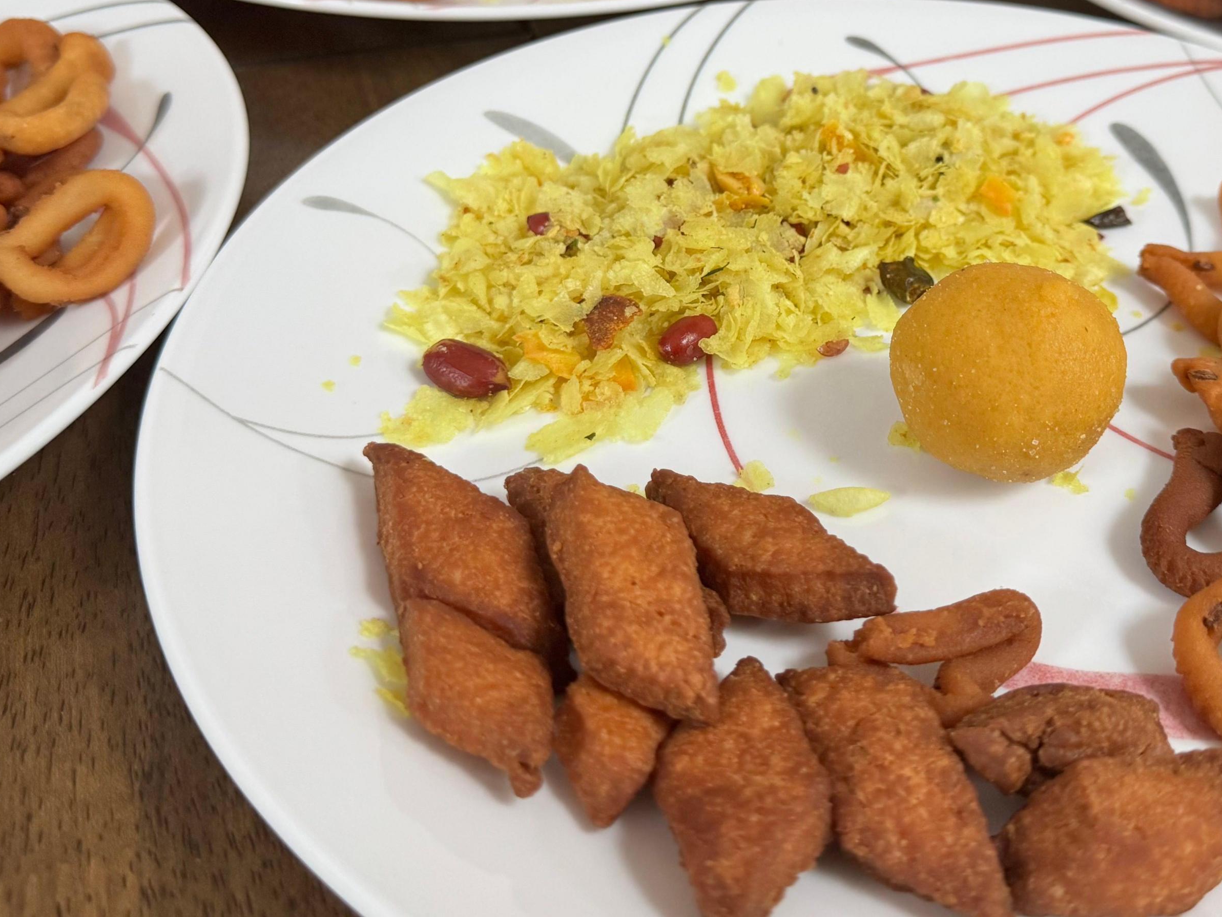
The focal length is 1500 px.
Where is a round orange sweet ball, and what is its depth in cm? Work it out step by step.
Position in the image: (1009, 372)
Endpoints: (892, 358), (1122, 384)
Size in the image = sqrt((1122 - 892)^2 + (384 - 358)^2) = 231 px
True size ≈ 4.0 cm
Distance = focal length * true size / size in the image = 1500 * 4.0 / 231 = 26.0 cm
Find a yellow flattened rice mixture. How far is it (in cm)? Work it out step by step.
Position in the image: (735, 244)
Endpoints: (387, 326), (1095, 149)
Size in the image = sqrt((1095 - 387)^2 + (326 - 149)^2) = 730 px
True size ≈ 15.0 cm
Distance = focal length * true size / size in the image = 1500 * 15.0 / 730 = 30.8 cm
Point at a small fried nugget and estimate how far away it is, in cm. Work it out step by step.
Position in the image: (772, 555)
Endpoints: (646, 486), (888, 612)
Size in the image = sqrt((888 - 646)^2 + (612 - 486)^2) = 273 px
True size ≈ 4.3 cm
Distance = focal length * true size / size in the image = 1500 * 4.3 / 273 = 23.6 cm
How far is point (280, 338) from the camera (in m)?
0.279
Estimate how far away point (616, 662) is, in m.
0.214
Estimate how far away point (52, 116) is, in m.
0.304
